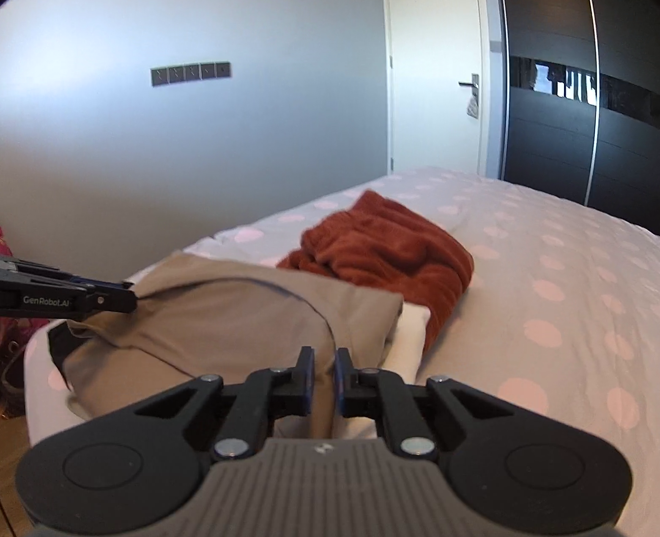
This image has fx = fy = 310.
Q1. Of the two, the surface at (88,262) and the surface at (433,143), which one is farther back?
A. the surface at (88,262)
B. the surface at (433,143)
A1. B

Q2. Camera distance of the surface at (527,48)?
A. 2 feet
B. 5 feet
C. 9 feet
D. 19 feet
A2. B

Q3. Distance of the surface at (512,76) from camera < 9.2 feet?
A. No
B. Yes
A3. B

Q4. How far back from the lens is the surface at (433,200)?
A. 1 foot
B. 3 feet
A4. B

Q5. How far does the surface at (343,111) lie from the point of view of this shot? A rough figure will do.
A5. 6 feet.

